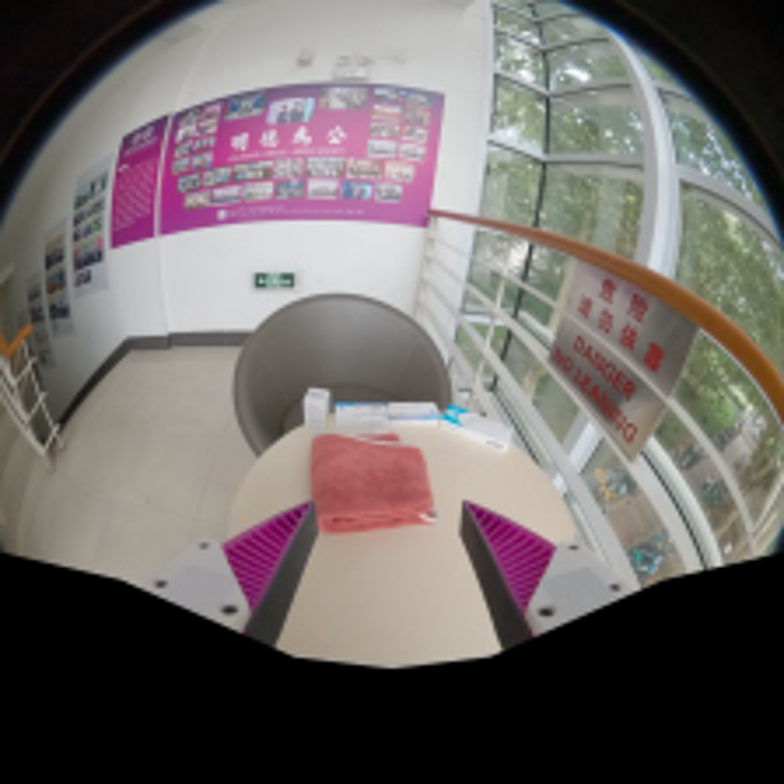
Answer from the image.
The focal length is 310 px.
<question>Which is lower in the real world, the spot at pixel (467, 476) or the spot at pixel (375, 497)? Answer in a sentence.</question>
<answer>It's the spot at pixel (467, 476).</answer>
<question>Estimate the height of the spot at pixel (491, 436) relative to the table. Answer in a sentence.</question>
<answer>It's 18 millimetres up.</answer>
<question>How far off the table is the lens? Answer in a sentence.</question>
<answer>The camera is at 417 millimetres.</answer>
